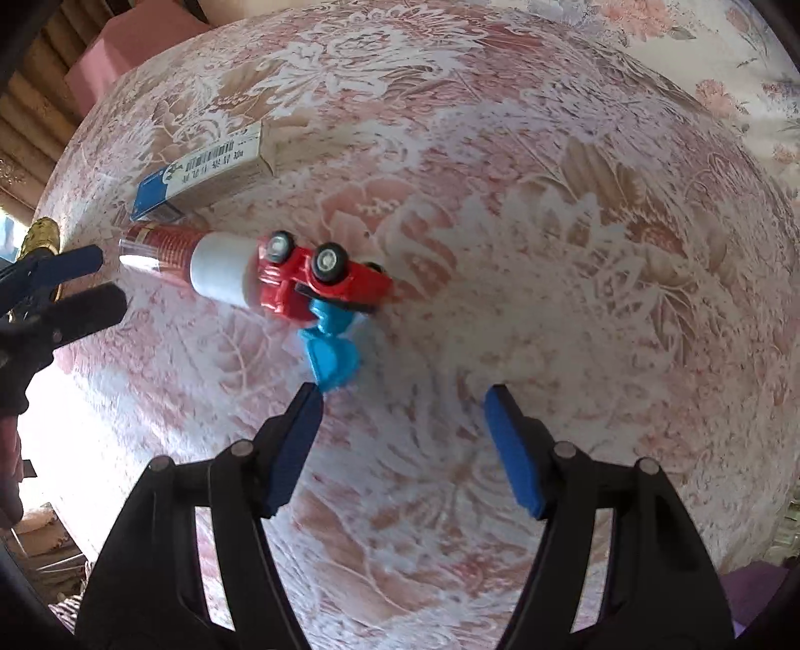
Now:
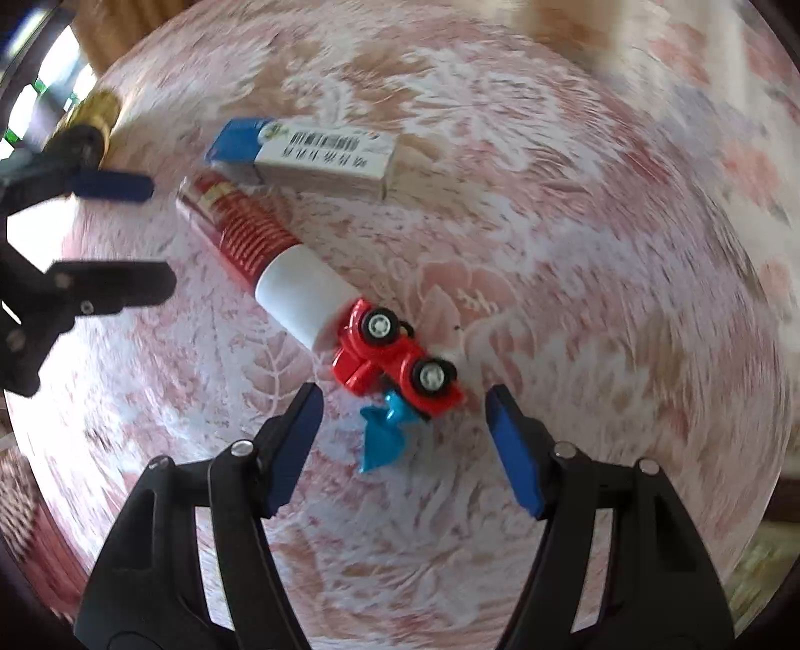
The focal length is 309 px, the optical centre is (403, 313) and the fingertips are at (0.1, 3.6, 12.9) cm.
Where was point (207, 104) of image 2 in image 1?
[123, 186]
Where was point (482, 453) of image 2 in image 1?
[446, 336]
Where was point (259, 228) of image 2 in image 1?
[180, 235]
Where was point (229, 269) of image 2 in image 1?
[176, 284]
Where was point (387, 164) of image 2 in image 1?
[259, 144]
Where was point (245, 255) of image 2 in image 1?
[175, 258]
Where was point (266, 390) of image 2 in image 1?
[234, 368]
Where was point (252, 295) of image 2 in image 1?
[196, 293]
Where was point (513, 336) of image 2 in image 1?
[424, 218]
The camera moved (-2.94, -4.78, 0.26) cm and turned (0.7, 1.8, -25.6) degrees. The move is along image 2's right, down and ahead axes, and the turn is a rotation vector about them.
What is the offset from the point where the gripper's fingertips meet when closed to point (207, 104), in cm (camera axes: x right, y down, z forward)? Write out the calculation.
Match in image 1: (123, 186)
Lens distortion: too large to triangulate
Depth by eye ≈ 17.2 cm
Right of the camera ≈ -16.2 cm
Down from the camera ≈ -17.4 cm
From the fingertips = (right, down, depth) - fingertips = (-16.2, -17.4, 17.2) - (0.1, 3.6, 12.9) = (-16.3, -21.0, 4.3) cm
Between the fingers? no
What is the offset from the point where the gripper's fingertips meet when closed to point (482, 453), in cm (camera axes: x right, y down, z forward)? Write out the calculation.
Match in image 1: (446, 336)
Lens distortion: too large to triangulate
Depth by eye ≈ 13.1 cm
Right of the camera ≈ 3.7 cm
Down from the camera ≈ 6.6 cm
From the fingertips = (right, down, depth) - fingertips = (3.7, 6.6, 13.1) - (0.1, 3.6, 12.9) = (3.6, 3.0, 0.2) cm
Between the fingers? no
